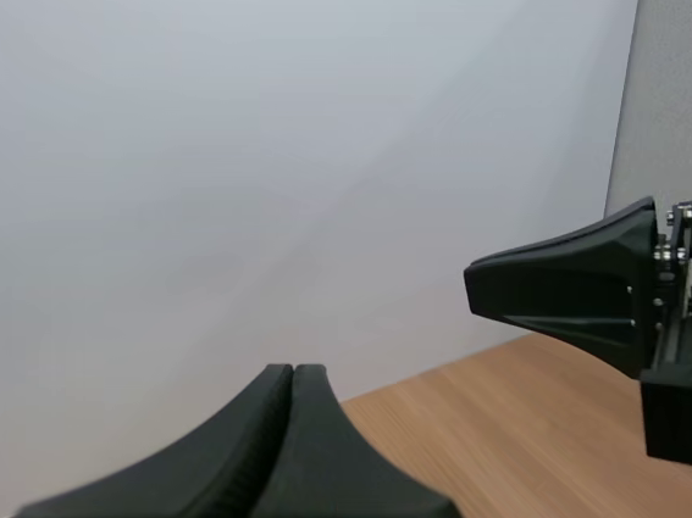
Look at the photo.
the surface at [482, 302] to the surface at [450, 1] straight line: 435 millimetres
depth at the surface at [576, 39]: 609 millimetres
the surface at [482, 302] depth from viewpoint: 202 millimetres
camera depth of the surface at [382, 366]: 661 millimetres
